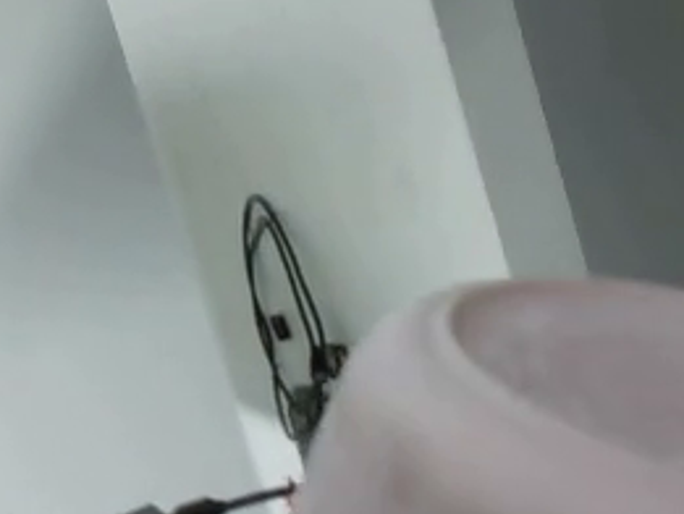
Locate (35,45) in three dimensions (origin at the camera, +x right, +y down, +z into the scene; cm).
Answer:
(-25.8, -17.9, 132.0)

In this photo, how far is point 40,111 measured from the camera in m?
1.32

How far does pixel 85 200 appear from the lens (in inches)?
52.92

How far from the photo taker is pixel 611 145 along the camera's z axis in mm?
639

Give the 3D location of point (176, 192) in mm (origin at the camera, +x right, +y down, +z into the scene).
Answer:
(-116, -46, 1118)

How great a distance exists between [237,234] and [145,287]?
1.243ft

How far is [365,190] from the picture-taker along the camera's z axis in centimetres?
76.6

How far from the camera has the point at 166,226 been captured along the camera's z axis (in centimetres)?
136.7

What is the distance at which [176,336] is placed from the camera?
54.32 inches

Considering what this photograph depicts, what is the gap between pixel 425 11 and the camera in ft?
2.08

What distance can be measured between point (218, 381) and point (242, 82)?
54.7cm

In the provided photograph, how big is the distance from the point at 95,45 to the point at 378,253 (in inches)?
24.69

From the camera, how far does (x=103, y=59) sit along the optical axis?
134.1cm

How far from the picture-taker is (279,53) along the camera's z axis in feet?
2.67

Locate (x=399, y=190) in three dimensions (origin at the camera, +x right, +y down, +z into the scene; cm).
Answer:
(2.6, -3.0, 72.7)

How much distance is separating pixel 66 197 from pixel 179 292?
0.13 m

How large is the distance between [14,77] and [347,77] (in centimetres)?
64.4

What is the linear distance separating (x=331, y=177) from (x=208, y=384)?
24.35 inches
